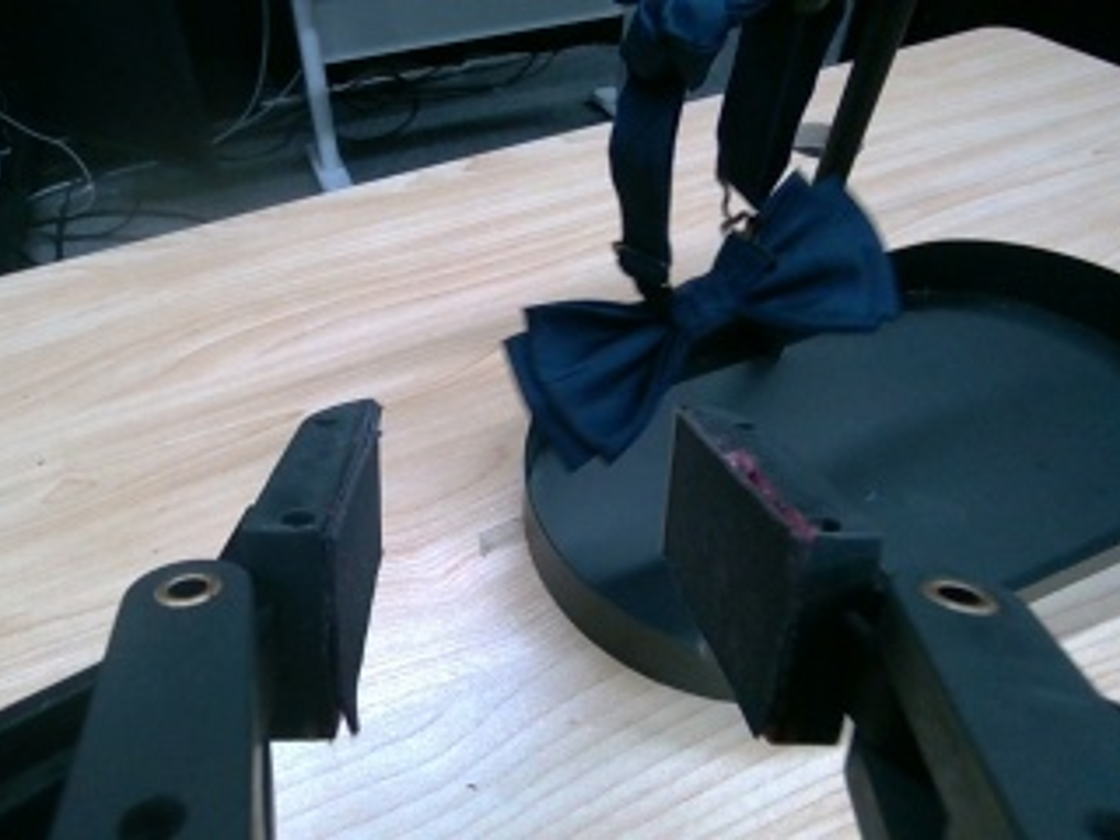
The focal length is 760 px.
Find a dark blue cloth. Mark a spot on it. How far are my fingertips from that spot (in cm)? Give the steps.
Where the fingertips would meet: at (516, 471), depth: about 11.4 cm
Dark blue cloth: at (799, 278), depth: about 22.0 cm
Ahead = object depth - fingertip depth = 22.0 - 11.4 = 10.6 cm
Right of the fingertips: about 9.1 cm
Down from the fingertips: about -4.9 cm
Straight-line distance = sqrt(ahead^2 + right^2 + down^2) = sqrt(10.6^2 + 9.1^2 + (-4.9)^2) = 14.8 cm
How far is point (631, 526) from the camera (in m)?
0.290
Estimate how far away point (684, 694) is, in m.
0.249
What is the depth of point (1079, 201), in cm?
42.9
